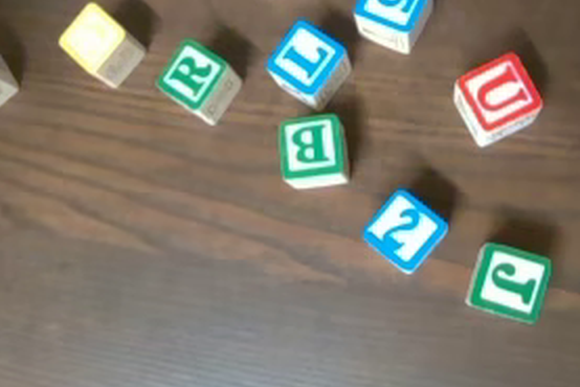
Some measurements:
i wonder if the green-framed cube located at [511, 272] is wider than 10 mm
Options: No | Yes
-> Yes
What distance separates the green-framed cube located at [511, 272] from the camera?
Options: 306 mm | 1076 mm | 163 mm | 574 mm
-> 306 mm
